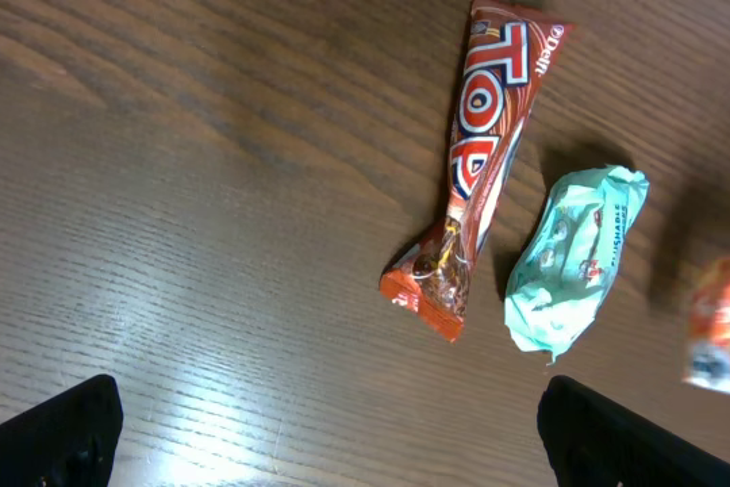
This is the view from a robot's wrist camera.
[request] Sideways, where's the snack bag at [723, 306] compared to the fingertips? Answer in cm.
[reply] 21.3 right
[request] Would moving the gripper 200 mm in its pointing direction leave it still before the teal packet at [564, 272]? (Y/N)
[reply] N
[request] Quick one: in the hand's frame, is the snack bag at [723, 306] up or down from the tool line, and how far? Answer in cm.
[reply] 6.1 down
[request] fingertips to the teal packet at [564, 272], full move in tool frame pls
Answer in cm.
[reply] 13.1 right, 4.9 down, 14.1 forward
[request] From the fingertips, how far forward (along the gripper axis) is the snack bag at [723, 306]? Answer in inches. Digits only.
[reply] 5.0
